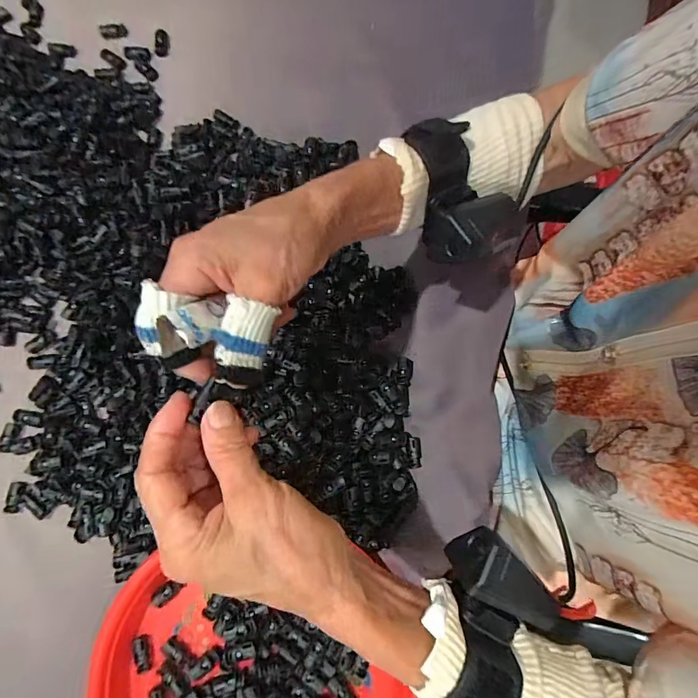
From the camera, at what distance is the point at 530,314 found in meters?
0.38

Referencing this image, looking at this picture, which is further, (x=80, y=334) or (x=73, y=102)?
(x=73, y=102)

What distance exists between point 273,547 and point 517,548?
0.26 meters

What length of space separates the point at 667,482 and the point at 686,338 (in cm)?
7.5

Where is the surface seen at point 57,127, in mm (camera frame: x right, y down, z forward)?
(-284, -216, 427)

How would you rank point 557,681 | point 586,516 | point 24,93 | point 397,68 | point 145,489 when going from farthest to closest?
1. point 397,68
2. point 24,93
3. point 586,516
4. point 557,681
5. point 145,489

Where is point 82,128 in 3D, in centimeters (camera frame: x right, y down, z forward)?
(-26.4, -21.8, 43.2)

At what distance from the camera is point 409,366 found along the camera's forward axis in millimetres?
401

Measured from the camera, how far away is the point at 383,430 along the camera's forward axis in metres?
0.38

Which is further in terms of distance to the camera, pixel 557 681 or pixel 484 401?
pixel 484 401

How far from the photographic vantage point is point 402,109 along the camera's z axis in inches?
50.15

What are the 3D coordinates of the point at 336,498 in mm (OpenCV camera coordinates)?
(-10, 124, 358)

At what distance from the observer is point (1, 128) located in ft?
1.42

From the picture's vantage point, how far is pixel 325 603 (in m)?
0.19

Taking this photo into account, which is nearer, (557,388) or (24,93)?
(557,388)

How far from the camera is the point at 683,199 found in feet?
0.83

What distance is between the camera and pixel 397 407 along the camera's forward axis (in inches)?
15.07

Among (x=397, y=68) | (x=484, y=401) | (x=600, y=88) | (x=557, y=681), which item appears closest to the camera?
(x=557, y=681)

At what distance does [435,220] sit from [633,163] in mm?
123

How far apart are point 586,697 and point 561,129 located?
344 millimetres

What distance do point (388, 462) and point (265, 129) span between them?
66.2 cm

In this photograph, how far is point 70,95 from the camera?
0.45 m

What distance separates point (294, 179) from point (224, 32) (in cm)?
37.2
